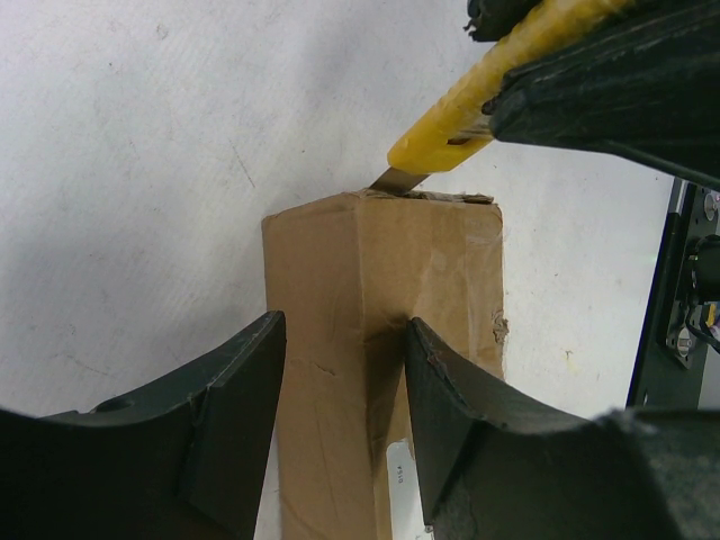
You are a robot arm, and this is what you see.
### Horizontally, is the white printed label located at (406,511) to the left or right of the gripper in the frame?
Right

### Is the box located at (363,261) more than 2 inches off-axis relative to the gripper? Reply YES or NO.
NO

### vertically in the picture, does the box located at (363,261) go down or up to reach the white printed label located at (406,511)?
Down

